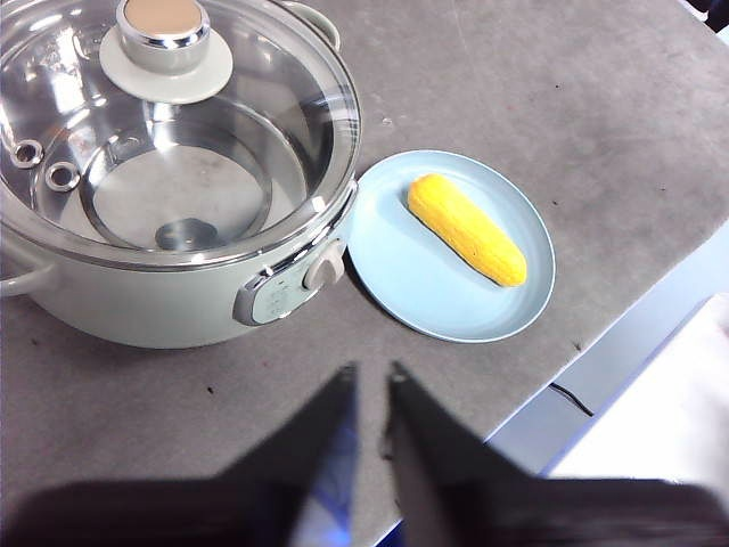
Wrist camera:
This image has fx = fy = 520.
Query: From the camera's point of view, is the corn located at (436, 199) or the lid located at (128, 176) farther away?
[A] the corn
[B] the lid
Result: A
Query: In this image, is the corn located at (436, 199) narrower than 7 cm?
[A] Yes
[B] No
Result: A
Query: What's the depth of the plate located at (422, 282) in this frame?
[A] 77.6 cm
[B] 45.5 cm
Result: B
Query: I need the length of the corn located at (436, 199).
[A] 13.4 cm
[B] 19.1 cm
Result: A
